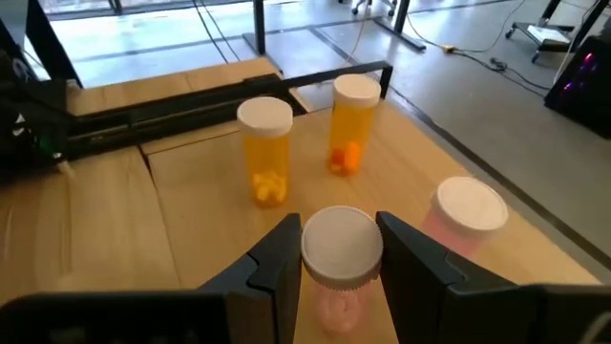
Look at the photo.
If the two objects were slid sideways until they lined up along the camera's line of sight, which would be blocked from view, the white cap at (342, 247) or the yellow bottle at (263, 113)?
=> the yellow bottle
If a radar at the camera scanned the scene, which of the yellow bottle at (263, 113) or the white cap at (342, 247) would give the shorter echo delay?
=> the white cap
